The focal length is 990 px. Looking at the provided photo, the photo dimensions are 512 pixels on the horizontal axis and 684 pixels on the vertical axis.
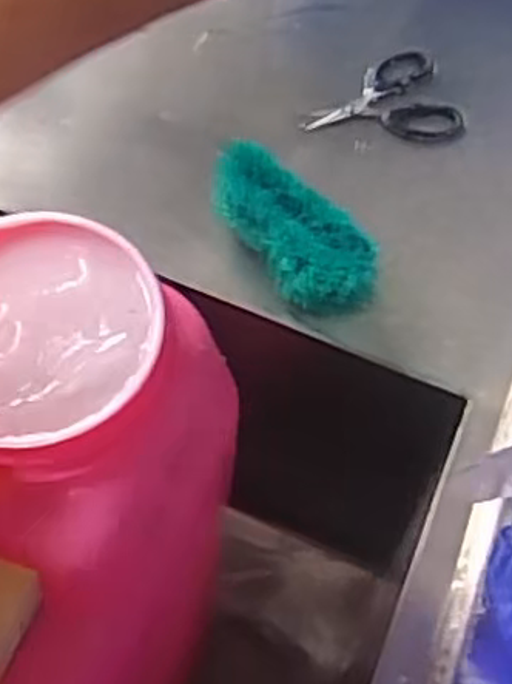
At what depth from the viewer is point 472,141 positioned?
67.1 cm

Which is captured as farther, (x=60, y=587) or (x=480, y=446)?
(x=480, y=446)

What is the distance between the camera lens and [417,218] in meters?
0.642

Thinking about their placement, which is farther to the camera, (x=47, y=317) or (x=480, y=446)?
(x=480, y=446)

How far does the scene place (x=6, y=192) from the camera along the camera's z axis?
2.041ft

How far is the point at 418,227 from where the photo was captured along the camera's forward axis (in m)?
0.638

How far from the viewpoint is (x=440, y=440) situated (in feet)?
2.638

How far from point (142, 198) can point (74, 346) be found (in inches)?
9.26

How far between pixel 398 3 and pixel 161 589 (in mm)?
467

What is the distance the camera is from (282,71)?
2.222ft

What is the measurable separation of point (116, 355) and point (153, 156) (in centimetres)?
25.9

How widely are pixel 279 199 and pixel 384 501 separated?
326 mm

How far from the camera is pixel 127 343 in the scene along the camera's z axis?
1.384 feet

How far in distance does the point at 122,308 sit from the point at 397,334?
0.731 feet

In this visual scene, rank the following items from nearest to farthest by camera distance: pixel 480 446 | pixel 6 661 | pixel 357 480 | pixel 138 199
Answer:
pixel 6 661, pixel 480 446, pixel 138 199, pixel 357 480

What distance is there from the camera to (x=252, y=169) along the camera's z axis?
0.606 metres

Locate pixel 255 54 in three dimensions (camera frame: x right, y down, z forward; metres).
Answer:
(-0.001, -0.200, 0.677)

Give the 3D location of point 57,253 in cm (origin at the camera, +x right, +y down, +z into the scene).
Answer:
(-8.9, -4.0, 43.9)

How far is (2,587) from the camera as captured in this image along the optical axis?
0.402 metres

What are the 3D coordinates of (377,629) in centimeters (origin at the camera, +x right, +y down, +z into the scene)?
(10.0, 23.7, 84.3)

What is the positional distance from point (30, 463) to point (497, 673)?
20.6 cm

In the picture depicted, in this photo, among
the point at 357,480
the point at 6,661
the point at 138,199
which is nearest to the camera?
the point at 6,661

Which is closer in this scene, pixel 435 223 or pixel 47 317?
pixel 47 317
